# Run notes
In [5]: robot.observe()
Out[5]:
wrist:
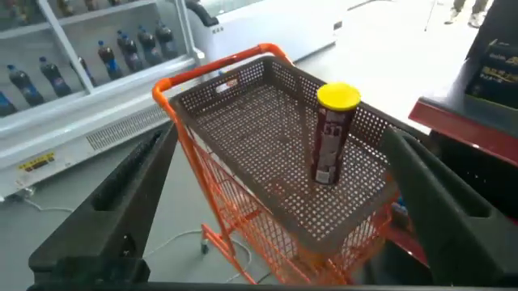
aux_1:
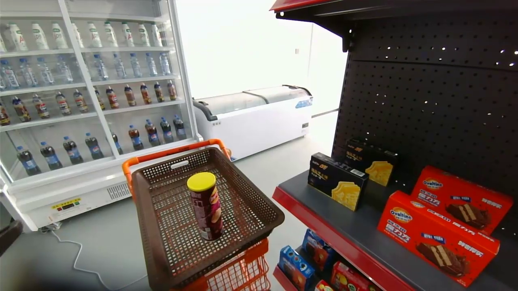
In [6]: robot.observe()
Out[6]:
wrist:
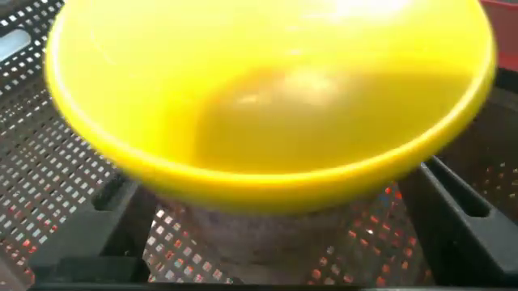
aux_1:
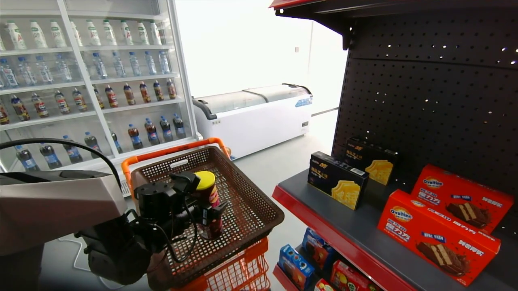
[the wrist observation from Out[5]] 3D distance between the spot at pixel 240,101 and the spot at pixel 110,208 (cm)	68.4
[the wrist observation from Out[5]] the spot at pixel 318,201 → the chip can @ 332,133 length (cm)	16.5
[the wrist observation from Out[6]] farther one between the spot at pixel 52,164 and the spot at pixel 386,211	spot at pixel 52,164
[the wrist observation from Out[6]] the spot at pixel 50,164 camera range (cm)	27.2
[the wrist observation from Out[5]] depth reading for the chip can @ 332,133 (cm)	45.4
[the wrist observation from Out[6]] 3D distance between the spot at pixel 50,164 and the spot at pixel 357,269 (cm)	31.4
